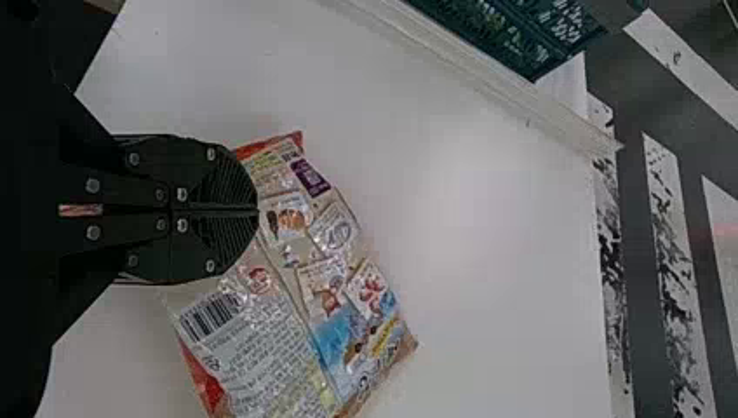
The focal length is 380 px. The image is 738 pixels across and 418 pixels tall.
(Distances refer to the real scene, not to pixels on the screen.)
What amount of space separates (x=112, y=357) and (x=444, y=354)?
26.2 cm

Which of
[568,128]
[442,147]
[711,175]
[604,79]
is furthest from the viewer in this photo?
[711,175]

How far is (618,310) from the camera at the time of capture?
69.96 inches

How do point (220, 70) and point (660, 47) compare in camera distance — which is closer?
point (220, 70)

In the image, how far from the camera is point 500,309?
0.401 meters

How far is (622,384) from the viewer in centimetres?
164.9

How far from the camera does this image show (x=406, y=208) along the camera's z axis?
14.81 inches

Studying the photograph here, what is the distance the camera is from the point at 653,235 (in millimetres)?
2128

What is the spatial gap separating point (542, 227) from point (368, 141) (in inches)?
9.91

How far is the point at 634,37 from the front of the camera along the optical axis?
274.9 cm

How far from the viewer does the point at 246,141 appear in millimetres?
313

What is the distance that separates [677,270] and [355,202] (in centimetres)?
255.3

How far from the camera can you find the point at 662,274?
2.060m

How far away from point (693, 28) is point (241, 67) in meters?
4.664

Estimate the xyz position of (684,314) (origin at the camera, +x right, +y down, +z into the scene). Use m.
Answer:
(1.709, 0.591, 2.066)

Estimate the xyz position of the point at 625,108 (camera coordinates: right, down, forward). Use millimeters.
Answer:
(1589, -625, 2375)

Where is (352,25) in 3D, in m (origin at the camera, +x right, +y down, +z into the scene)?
(-0.024, -0.198, 0.408)

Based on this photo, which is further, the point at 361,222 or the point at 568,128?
the point at 568,128

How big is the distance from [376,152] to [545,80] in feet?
1.151

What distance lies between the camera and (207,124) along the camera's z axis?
0.302 meters

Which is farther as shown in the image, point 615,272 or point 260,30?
point 615,272

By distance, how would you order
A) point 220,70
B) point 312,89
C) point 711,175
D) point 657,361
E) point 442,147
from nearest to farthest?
point 220,70
point 312,89
point 442,147
point 657,361
point 711,175

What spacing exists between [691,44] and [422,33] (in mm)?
4231
